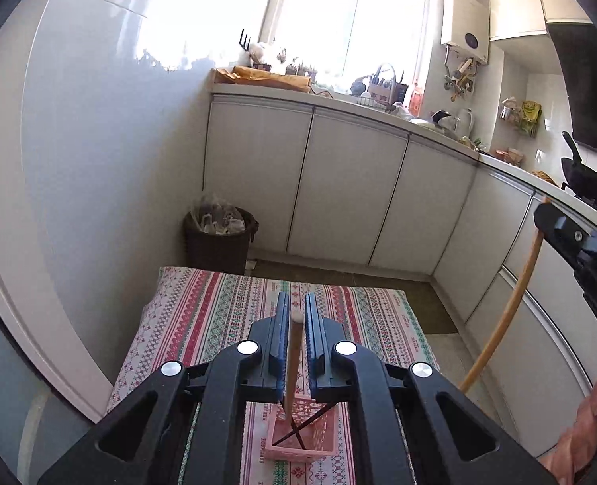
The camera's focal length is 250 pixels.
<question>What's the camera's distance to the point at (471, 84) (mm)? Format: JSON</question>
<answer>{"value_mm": 1098}</answer>
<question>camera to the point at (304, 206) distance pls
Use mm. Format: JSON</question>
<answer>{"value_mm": 1005}</answer>
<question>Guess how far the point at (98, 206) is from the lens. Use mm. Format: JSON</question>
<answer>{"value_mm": 343}</answer>
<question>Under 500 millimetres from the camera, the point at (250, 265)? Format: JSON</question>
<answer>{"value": false}</answer>
